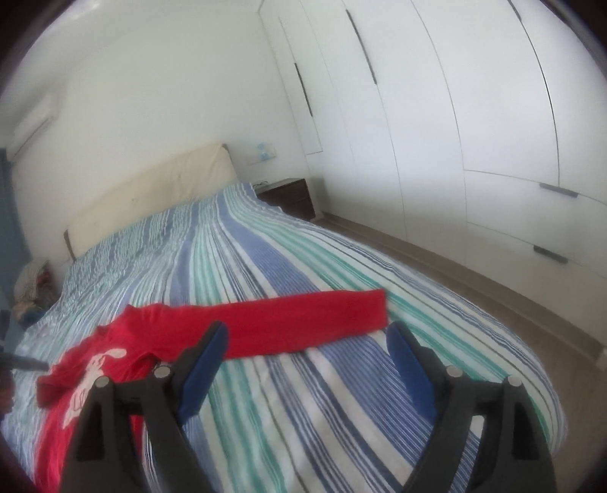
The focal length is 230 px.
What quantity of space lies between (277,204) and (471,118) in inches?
53.36

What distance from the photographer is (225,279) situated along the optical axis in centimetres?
45.0

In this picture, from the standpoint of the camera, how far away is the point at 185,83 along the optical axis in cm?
134.3

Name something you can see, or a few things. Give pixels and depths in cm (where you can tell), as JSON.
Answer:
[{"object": "cream headboard", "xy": [152, 197], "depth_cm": 141.8}, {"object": "sweater", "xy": [95, 364]}, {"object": "dark nightstand", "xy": [290, 197], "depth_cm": 166.0}, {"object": "bedspread", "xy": [304, 398], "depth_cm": 19.3}]

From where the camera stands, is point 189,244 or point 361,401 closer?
point 361,401

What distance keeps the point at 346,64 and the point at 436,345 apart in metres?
1.312

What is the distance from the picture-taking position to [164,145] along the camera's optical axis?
146.1cm

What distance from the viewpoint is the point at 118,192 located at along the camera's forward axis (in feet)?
4.361

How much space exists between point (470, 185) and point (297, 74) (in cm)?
146.4

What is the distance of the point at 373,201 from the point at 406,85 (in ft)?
2.408

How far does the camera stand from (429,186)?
2.833 ft

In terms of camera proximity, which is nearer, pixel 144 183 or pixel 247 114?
pixel 144 183

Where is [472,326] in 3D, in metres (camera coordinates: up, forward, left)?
(-0.071, 0.195, -0.179)

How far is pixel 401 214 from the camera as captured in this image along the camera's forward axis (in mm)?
1129

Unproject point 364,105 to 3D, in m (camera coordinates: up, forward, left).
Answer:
(0.780, 0.967, -0.300)

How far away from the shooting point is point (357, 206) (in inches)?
59.41

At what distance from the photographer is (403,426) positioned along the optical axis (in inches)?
5.51

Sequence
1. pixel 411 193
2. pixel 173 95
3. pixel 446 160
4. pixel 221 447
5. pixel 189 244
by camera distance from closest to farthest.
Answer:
pixel 221 447 < pixel 446 160 < pixel 189 244 < pixel 411 193 < pixel 173 95
